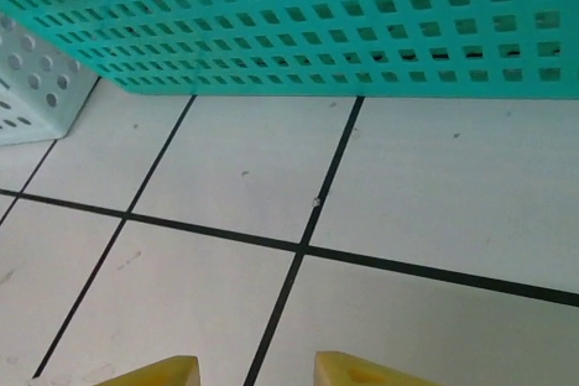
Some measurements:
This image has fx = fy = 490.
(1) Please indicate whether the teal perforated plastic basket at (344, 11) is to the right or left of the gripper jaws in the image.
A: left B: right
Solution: B: right
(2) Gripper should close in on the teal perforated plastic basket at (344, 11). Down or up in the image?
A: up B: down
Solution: A: up
